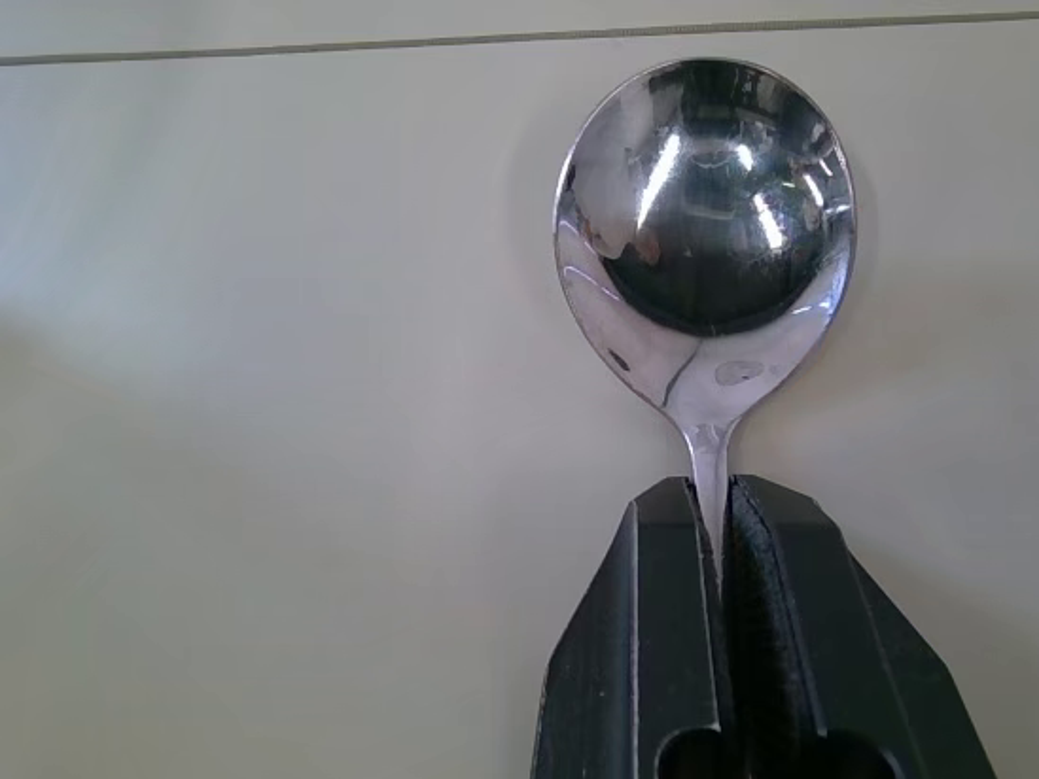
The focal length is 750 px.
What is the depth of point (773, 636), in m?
0.068
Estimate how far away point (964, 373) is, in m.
0.104
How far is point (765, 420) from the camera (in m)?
0.103
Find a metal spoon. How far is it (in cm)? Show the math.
Position in the image: (704, 225)
Opposite edges: (554, 227), (810, 348)
Apparent size = √((810 − 554)² + (348 − 227)²) = 283 px
Physical size ≈ 4.0 cm
Depth = focal length × physical size / apparent size = 750 × 4.0 / 283 = 10.6 cm
